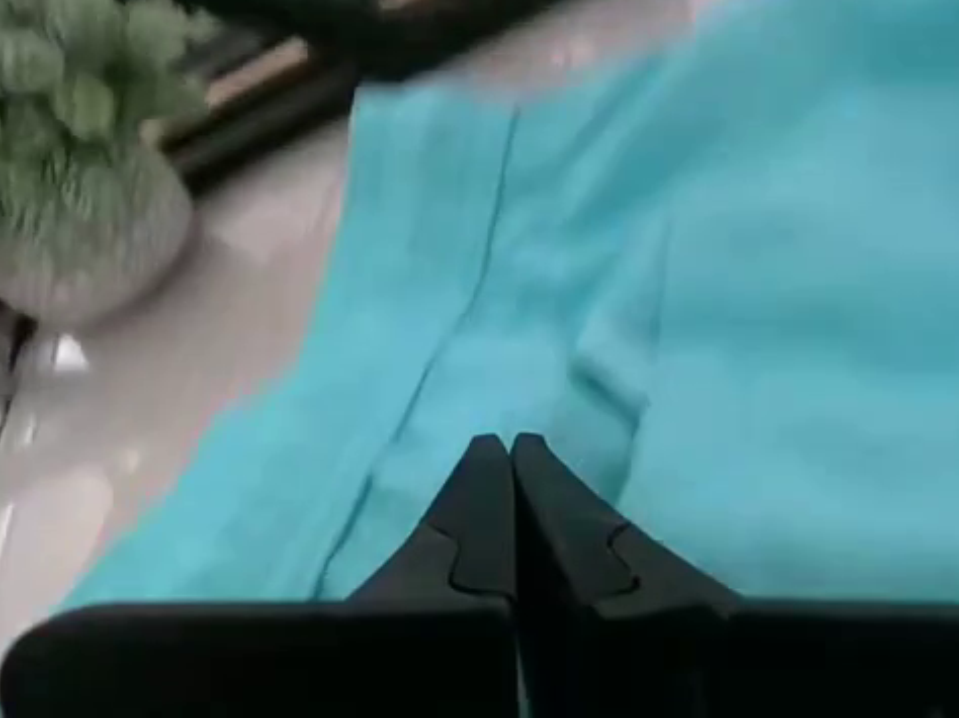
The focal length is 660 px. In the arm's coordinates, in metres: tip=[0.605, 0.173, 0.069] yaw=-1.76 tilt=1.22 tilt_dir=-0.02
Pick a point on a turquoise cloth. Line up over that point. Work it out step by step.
Turquoise cloth: pixel (713, 265)
Going straight down, the gripper lands at: (577, 577)
Error right in the picture ~ 0.049 m
Error up in the picture ~ 0.070 m
Picture right, in the arm's axes = (cos(yaw), sin(yaw)) = (cos(-1.76), sin(-1.76)) = (-0.188, -0.982)
Picture up, in the arm's axes = (-sin(yaw), cos(yaw)) = (0.982, -0.188)
Move = error right * picture right + error up * picture up = 0.049 * (-0.188, -0.982) + 0.070 * (0.982, -0.188) = (0.060, -0.061) m
New position = tip + move = (0.605, 0.173) + (0.060, -0.061) = (0.665, 0.112) m
Distance to move = sqrt(0.060**2 + (-0.061)**2) = 0.086 m
Lined up before moving (within 0.02 m)? 0.086 >= 0.02, so no
